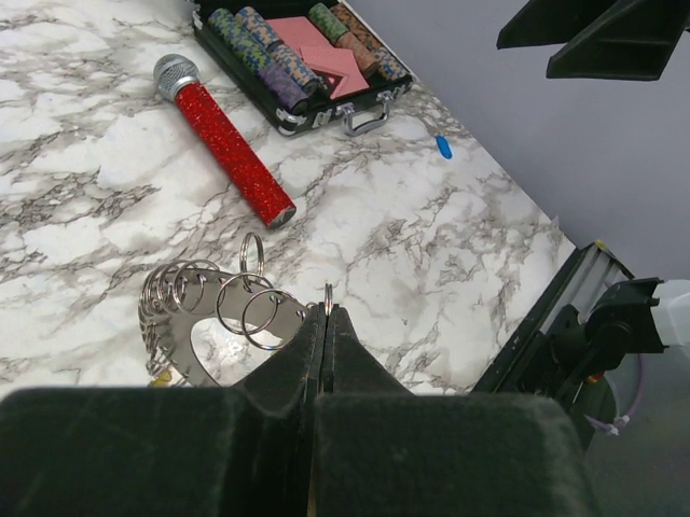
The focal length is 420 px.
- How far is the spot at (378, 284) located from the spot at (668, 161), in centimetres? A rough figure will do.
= 51
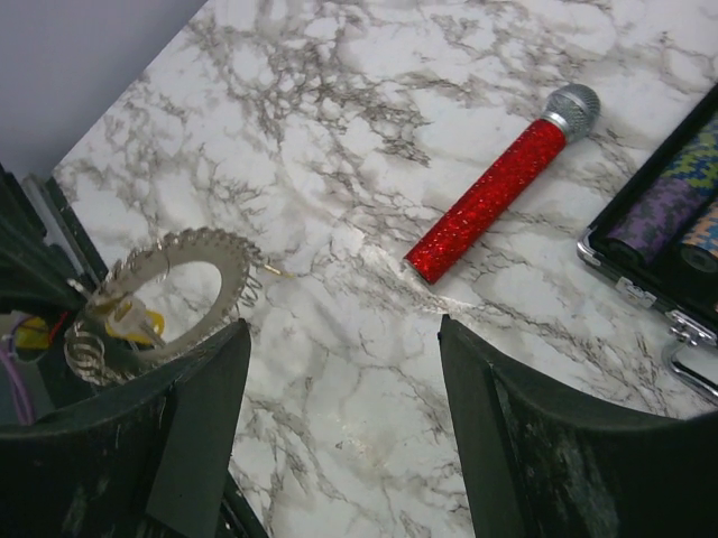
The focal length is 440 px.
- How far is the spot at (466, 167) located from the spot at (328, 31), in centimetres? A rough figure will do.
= 31
